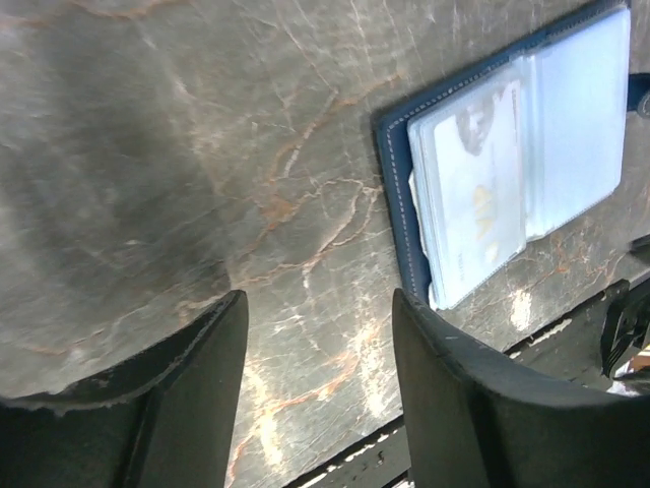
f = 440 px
Prompt: Point 146,442 and point 286,272: which one is nearer to the camera?
Response: Point 146,442.

Prompt: So how far away from us is point 567,153 in this picture? Roughly is fine. Don't use digits.
Response: Twenty-two centimetres.

Prompt: Kindly provide the distance between point 202,447 and point 332,246. Roughly is fine. Don't use digits.
Response: Nine centimetres.

Prompt: I'd like to know which is nearer the camera: point 601,282 or point 202,447.
Response: Point 202,447.

Prompt: Give me the range from the camera to point 332,246. Roughly is fine. Don't use digits.
Response: Seventeen centimetres.

Prompt: Compute the norm of the vector from point 146,442 to point 286,272. Roughly is fine. Don't use digits.
Response: Ten centimetres.

